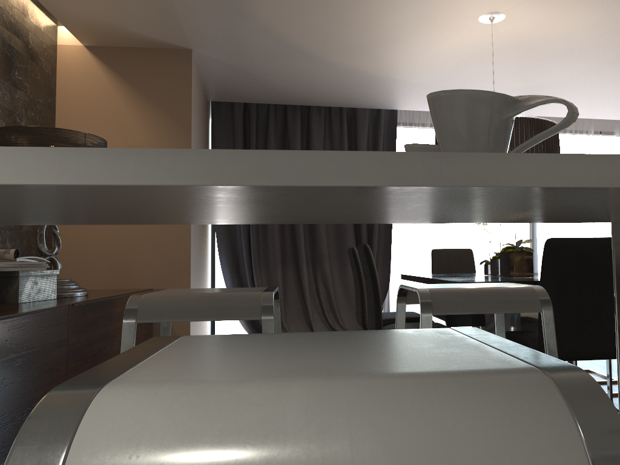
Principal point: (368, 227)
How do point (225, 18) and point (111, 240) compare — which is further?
point (111, 240)

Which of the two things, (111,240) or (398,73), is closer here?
(111,240)

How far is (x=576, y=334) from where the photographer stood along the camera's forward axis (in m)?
2.43

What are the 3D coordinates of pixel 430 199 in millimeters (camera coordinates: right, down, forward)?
(88, -39, 752)

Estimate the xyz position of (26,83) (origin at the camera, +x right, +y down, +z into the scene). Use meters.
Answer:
(-2.25, -0.95, 3.51)

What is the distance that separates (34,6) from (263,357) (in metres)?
4.19

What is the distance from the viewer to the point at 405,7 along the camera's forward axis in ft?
11.3

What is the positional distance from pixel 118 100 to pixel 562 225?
5132mm

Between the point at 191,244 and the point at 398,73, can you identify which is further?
the point at 398,73

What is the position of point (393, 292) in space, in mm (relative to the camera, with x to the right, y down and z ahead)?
(289, 751, 6099)

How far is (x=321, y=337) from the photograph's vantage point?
519 mm

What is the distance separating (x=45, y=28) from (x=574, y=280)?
12.6ft

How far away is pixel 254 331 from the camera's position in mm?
5593

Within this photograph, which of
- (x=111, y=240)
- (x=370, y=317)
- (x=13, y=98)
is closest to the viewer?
(x=370, y=317)

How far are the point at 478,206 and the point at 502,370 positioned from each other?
1.72 ft

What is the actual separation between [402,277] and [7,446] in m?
2.76

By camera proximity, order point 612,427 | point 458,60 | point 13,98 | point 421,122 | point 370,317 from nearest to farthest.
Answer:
point 612,427, point 370,317, point 13,98, point 458,60, point 421,122

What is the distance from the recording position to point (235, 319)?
126 cm

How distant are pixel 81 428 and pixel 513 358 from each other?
29 cm

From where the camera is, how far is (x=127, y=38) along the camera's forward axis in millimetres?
3857

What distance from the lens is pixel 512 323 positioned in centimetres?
317

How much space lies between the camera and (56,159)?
0.57 metres

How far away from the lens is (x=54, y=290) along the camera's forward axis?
2.85 meters
